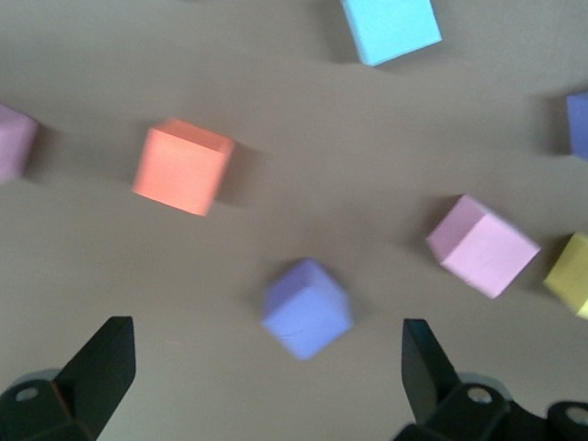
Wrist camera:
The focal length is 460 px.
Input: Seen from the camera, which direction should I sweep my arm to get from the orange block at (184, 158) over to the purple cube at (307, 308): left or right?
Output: Right.
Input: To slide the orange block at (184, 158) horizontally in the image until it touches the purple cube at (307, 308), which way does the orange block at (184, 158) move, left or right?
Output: Right.
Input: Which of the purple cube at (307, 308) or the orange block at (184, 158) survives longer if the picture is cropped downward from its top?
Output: The purple cube.
